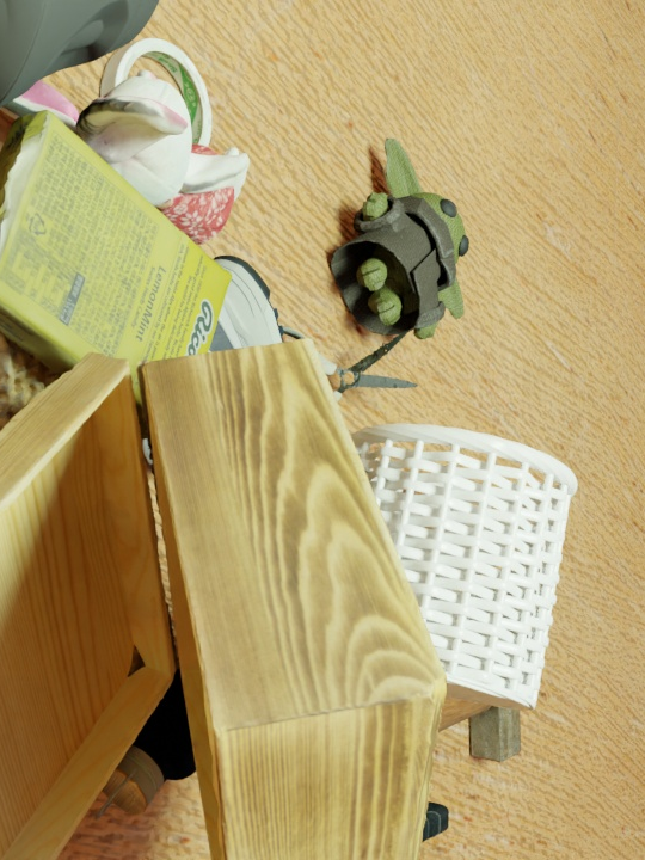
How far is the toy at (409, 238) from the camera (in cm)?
95.5
